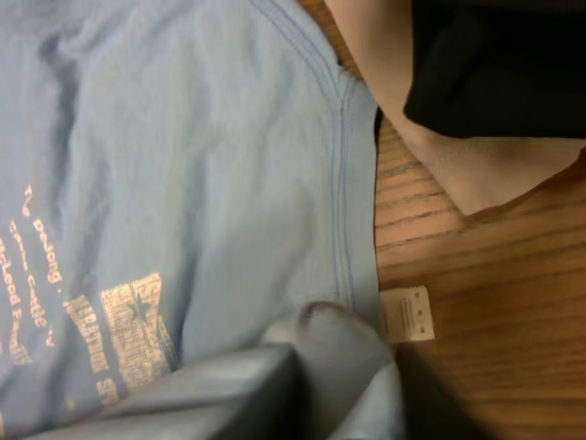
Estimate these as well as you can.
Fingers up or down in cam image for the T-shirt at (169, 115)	Up.
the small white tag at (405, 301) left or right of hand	Right.
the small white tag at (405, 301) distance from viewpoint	19.8 centimeters.
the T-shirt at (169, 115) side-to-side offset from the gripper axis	11.1 centimeters to the left.
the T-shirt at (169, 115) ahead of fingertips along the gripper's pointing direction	16.9 centimeters.
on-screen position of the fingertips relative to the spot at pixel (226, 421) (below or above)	Above.
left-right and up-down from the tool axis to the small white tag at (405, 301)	2.7 centimeters to the right, 4.9 centimeters down.
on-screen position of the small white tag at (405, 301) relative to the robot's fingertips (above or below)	Above.
